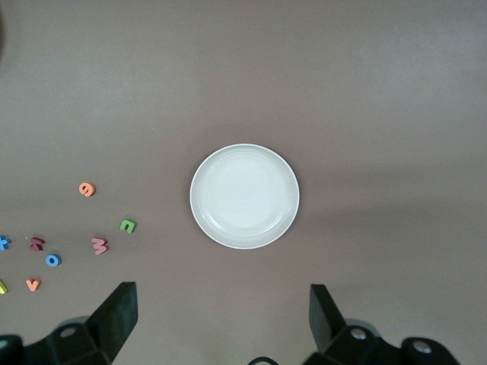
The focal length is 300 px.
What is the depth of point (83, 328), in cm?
10.6
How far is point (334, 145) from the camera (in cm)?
53.8
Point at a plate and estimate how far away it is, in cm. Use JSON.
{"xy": [244, 192], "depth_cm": 55.4}
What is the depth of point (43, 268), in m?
0.595
